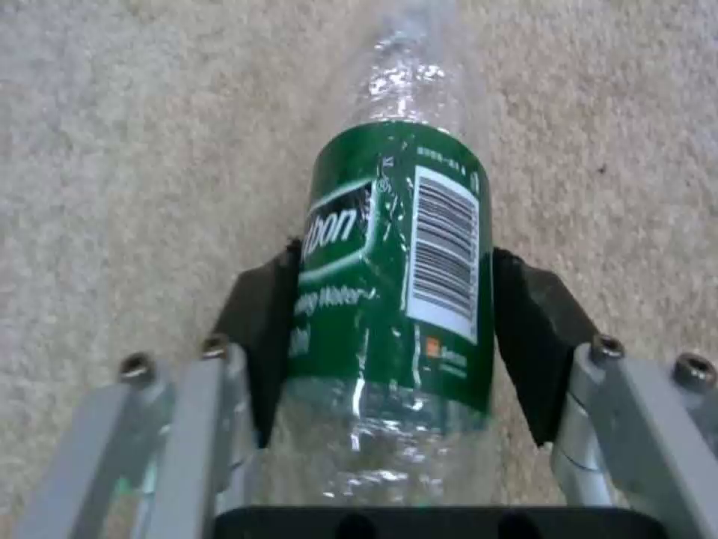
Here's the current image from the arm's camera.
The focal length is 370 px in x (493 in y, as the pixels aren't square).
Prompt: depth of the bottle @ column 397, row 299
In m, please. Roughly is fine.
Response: approximately 0.10 m

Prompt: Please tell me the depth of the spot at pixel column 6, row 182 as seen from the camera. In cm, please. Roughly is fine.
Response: approximately 15 cm

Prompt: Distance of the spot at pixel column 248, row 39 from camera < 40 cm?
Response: yes

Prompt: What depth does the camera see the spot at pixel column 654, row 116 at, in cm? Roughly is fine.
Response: approximately 18 cm

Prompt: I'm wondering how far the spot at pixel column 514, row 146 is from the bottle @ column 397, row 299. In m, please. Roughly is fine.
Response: approximately 0.11 m

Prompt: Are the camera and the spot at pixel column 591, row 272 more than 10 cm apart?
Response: yes

